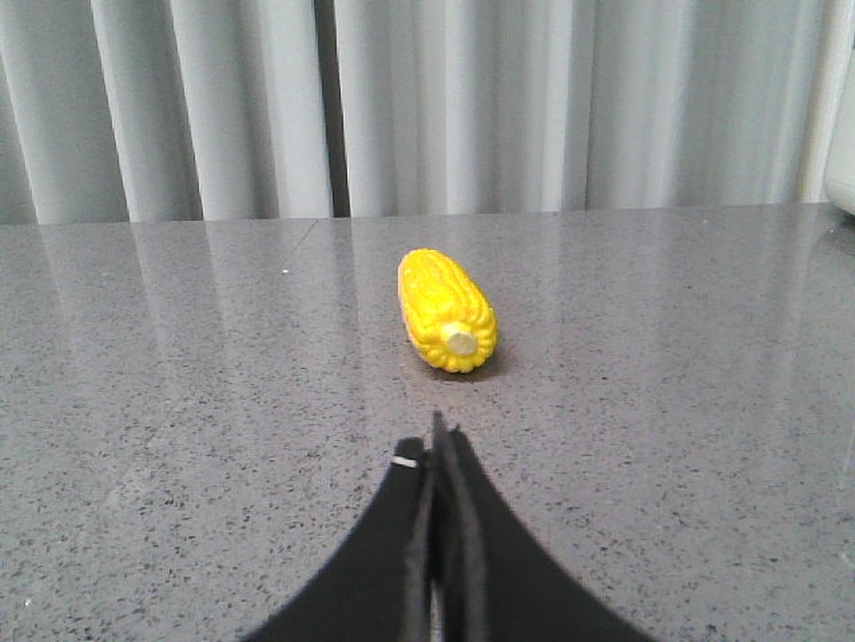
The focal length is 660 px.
What advance is still needed to bring the fingertips level with the corn at <446, 306>? Use inches. Roughly is fine.

10 inches.

